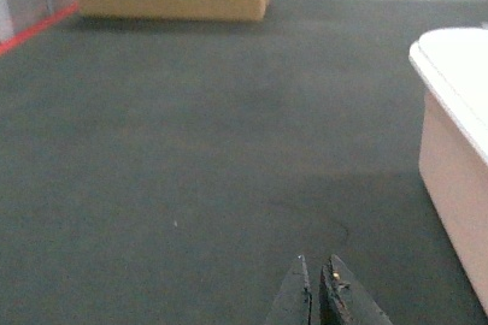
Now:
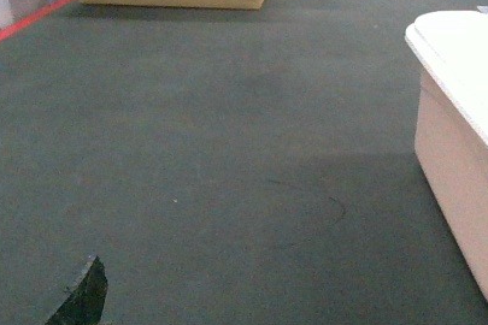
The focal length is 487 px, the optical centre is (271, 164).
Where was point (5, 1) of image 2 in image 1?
[6, 15]
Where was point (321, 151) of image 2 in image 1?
[323, 169]
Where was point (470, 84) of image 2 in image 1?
[477, 110]
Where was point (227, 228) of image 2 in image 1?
[228, 252]
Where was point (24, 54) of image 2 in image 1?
[24, 69]
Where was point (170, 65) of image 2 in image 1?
[171, 80]
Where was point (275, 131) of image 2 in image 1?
[277, 149]
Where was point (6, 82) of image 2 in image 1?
[6, 98]
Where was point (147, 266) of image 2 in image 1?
[146, 293]
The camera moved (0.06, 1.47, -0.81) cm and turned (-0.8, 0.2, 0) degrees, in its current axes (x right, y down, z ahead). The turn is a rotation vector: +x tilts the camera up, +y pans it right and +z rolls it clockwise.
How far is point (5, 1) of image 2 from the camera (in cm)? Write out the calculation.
Same point in image 1: (6, 15)
Lens distortion: small
Corrected for the turn = (6, 15) rotated by (0.8, -0.2, 0) degrees = (3, 7)
Parallax in y = 7 − 1 = 6 px, too small to triangulate
Depth ≈ 103.2 cm
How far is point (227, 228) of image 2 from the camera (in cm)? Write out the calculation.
Same point in image 1: (228, 252)
Lens distortion: small
Corrected for the turn = (228, 252) rotated by (0.8, -0.2, 0) degrees = (226, 245)
Parallax in y = 245 − 228 = 17 px
Pixels from centre = 245 − 164 = 81 px
Depth = (focal length × move down − pixels from centre × move ahead) / parallax = (487 × 1.47 − 81 × (-0.81)) / 17 = (715.89 − (-65.61)) / 17 = 781.5 / 17 = 46.0 cm
